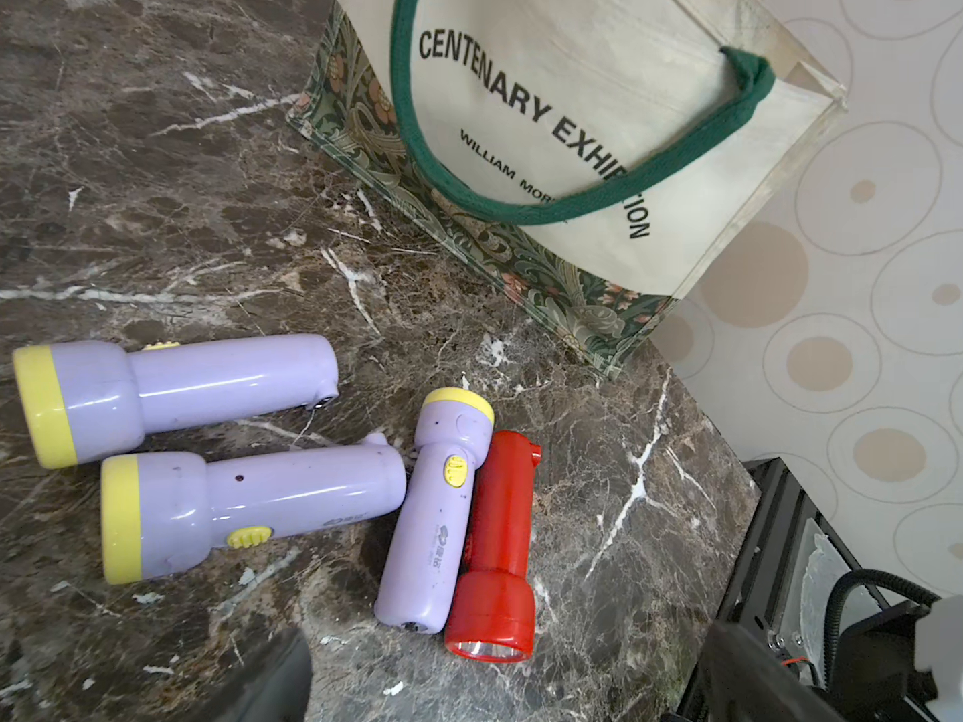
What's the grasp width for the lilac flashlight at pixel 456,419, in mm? roughly 34 millimeters
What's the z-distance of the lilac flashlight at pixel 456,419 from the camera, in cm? roughly 25.5 centimeters
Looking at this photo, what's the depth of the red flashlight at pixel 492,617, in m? roughly 0.218 meters
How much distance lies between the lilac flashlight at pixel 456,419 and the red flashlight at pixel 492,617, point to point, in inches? roughly 3.9 inches
